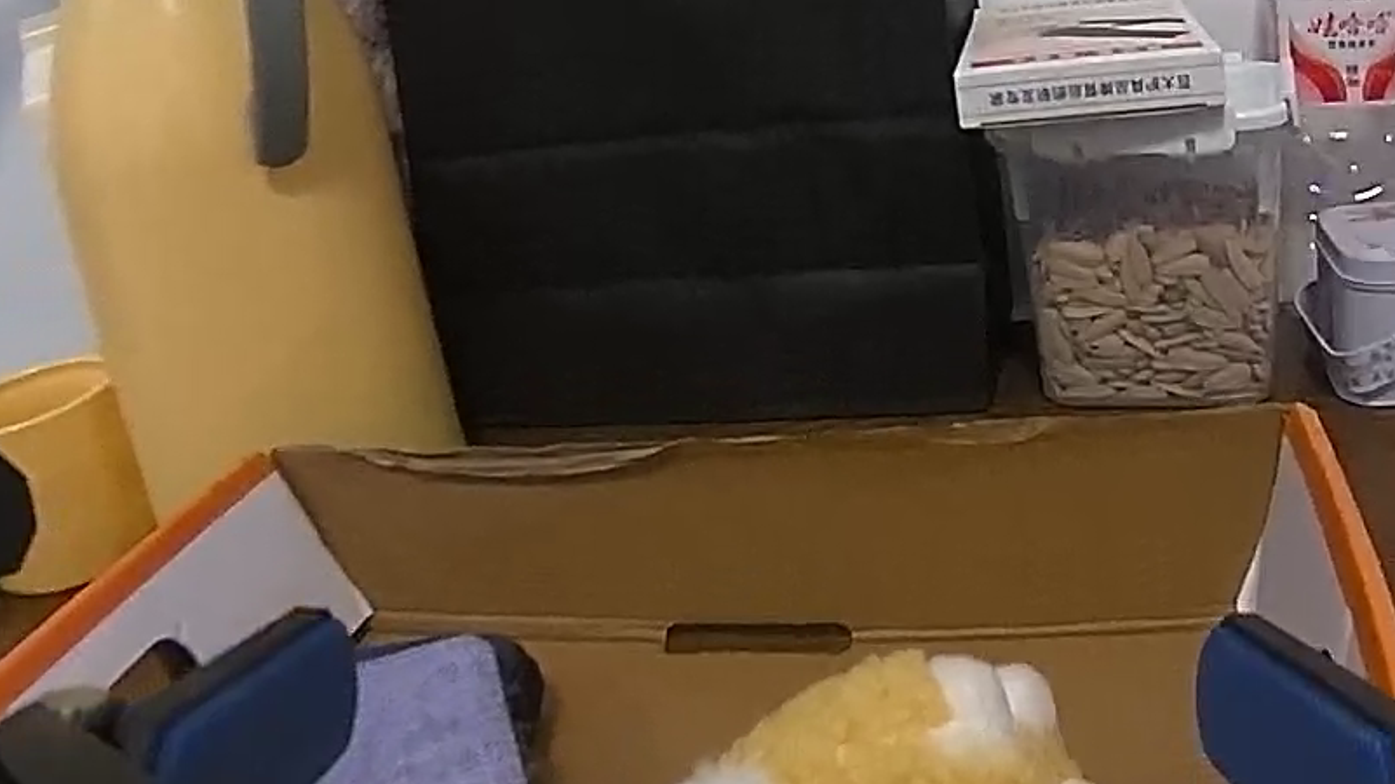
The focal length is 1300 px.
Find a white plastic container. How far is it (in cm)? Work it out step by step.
Pixel: (1150, 218)
Edge pixels: (1028, 270), (1278, 222)
Apparent span = √((1278 − 1028)² + (270 − 222)²) = 255 px
True span ≈ 10.1 cm
Distance from the camera = focal length × true span ÷ apparent span = 1300 × 10.1 ÷ 255 = 51.5 cm
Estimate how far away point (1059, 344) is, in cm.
51.4
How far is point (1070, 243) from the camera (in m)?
0.50
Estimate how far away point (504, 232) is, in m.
0.57
